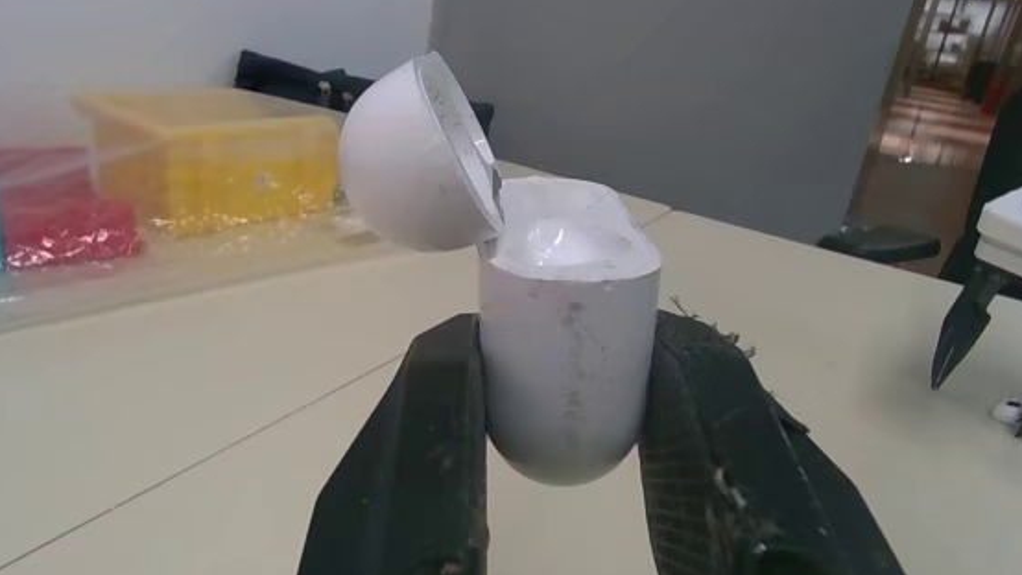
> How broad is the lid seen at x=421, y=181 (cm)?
1.8 cm
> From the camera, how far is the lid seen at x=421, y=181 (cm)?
7.4 cm
